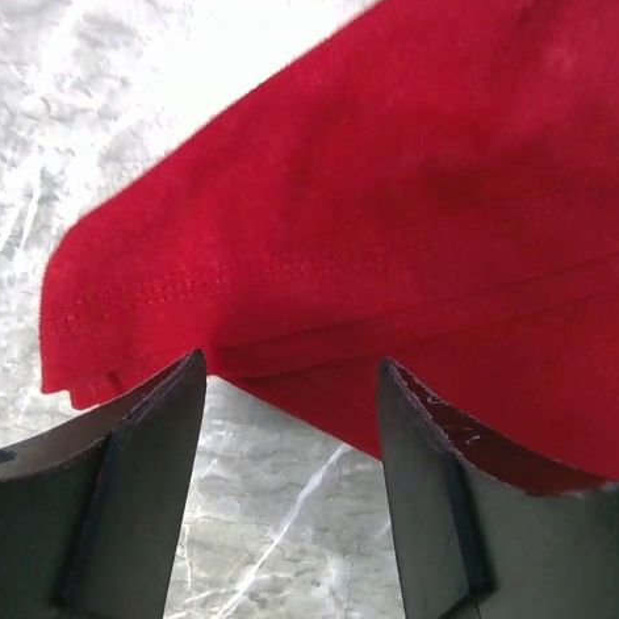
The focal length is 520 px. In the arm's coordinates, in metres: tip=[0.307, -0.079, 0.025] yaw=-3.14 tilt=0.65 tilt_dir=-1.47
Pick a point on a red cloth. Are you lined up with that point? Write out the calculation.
Red cloth: at (476, 192)
Going straight down, the gripper lands at: (293, 356)
Error right in the image ≈ 0.050 m
Error up in the image ≈ 0.051 m
Image right, in the arm's axes = (cos(yaw), sin(yaw)) = (cos(-3.14), sin(-3.14)) = (-1.000, -0.002)
Image up, in the arm's axes = (-sin(yaw), cos(yaw)) = (0.002, -1.000)
Move = error right × image right + error up × image up = 0.050 × (-1.000, -0.002) + 0.051 × (0.002, -1.000) = (-0.050, -0.051) m
Target = tip + move = (0.307, -0.079) + (-0.050, -0.051) = (0.257, -0.130) m
Length of the move = √((-0.050)² + (-0.051)²) = 0.071 m
Lined up (within 0.02 m)? 0.071 ≥ 0.02, so no
